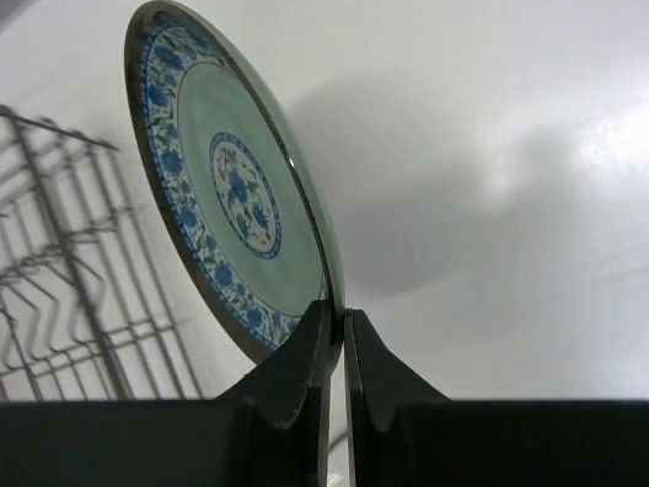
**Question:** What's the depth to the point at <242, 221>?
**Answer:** 8 in.

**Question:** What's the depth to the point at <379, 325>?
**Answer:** 14 in.

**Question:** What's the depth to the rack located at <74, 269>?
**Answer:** 14 in.

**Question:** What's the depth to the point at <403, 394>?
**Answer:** 3 in.

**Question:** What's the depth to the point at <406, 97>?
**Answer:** 13 in.

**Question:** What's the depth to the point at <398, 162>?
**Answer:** 13 in.

